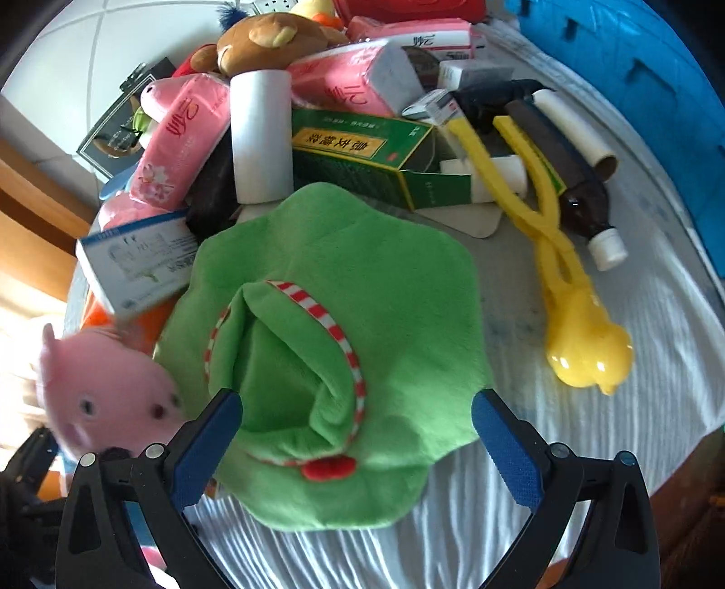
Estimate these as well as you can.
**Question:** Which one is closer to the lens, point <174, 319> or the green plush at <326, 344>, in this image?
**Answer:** The nearer one is the green plush at <326, 344>.

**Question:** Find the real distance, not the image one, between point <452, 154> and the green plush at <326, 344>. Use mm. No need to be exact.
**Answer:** I get 153 millimeters.

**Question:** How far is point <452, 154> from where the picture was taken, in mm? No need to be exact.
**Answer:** Its depth is about 164 millimeters.

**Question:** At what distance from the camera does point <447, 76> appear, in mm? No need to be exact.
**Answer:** 150 millimeters, roughly.

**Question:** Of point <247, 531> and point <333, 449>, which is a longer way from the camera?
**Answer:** Farther: point <247, 531>

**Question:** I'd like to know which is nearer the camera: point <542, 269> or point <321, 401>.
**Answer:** Pretty sure it's point <321, 401>.

